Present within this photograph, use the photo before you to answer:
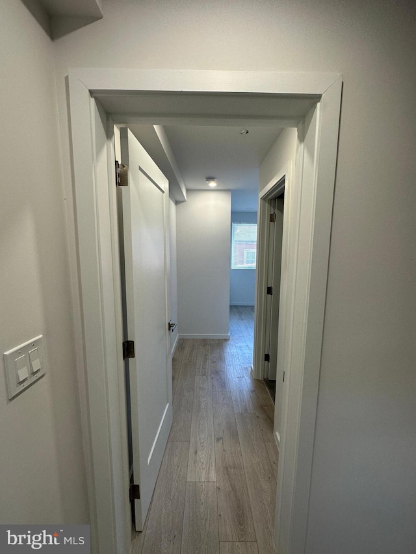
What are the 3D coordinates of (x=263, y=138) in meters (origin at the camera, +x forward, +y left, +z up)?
(1.73, -0.46, 1.15)

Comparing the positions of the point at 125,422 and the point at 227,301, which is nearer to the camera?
the point at 125,422

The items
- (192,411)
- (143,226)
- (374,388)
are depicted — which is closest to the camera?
(374,388)

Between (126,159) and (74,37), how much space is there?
0.38 meters

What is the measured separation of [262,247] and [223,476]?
6.68ft

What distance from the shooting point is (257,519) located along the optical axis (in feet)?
3.97

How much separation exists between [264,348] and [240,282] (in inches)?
138

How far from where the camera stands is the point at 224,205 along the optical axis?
336 centimetres

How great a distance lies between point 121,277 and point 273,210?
188 cm

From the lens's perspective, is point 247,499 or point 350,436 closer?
point 350,436

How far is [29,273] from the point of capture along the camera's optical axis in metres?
0.64

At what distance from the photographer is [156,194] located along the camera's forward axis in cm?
135

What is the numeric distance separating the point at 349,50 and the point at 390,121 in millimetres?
285

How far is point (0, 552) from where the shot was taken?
0.55 metres

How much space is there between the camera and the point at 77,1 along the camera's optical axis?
66cm

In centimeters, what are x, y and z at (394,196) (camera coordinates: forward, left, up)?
(79, -70, 30)

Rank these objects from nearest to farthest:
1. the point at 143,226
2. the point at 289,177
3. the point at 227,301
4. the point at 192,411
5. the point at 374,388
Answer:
the point at 374,388 → the point at 143,226 → the point at 289,177 → the point at 192,411 → the point at 227,301

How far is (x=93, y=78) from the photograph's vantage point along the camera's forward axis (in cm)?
71

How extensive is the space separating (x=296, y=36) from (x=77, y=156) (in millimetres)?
874

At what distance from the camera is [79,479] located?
34.0 inches

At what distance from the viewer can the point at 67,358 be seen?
0.80 metres

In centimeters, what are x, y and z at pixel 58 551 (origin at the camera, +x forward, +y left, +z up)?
(71, 50, -93)

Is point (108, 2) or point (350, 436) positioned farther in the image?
point (350, 436)
